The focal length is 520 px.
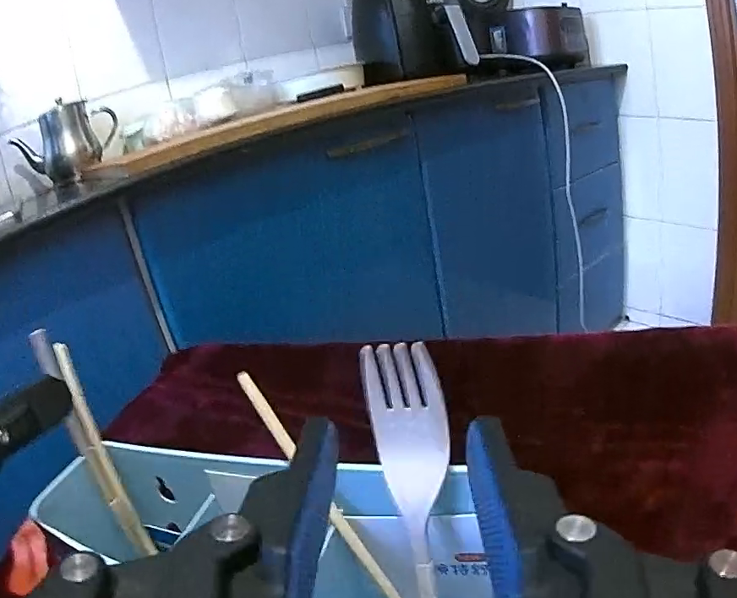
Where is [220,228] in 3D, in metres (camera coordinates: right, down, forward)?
(-0.191, -0.090, 0.645)

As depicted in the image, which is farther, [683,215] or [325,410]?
[683,215]

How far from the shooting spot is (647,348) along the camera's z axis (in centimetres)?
37.6

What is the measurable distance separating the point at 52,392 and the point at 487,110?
0.90m

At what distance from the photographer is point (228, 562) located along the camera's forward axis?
68mm

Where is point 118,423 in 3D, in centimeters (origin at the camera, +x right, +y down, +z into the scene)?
(-23.1, 11.4, 43.0)

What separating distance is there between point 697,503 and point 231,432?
1.097 feet

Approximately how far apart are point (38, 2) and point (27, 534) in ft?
3.29

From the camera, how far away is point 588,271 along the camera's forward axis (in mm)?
1275

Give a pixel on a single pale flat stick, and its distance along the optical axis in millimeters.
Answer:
(40, 344), 206 millimeters

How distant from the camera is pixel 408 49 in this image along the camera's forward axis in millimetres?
998

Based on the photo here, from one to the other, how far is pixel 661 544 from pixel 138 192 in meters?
0.61

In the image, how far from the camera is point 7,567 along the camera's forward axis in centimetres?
28.8

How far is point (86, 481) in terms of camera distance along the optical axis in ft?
0.68

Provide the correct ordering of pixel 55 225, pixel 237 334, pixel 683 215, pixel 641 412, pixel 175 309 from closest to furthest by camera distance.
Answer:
pixel 641 412 < pixel 55 225 < pixel 175 309 < pixel 237 334 < pixel 683 215

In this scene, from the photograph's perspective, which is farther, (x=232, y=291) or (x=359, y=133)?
(x=359, y=133)

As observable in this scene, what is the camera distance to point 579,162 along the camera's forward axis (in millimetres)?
1141

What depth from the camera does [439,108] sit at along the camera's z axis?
0.83 meters
